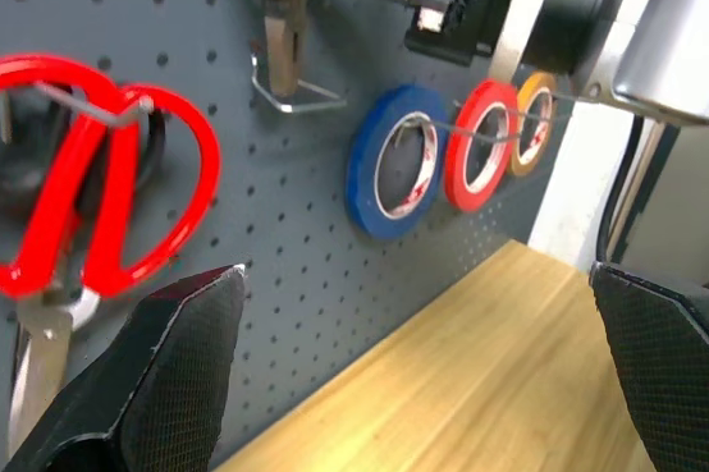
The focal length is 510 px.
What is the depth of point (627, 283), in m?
0.092
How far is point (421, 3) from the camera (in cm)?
17.7
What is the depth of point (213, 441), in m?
0.084
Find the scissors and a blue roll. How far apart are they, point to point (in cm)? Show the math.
Scissors: pixel (90, 173), depth: about 17.0 cm
Blue roll: pixel (408, 102), depth: about 32.6 cm
Difference across the image: about 13.6 cm
Depth difference = 32.6 - 17.0 = 15.6 cm
Distance = sqrt(difference across the image^2 + depth difference^2) = sqrt(13.6^2 + 15.6^2) = 20.7 cm
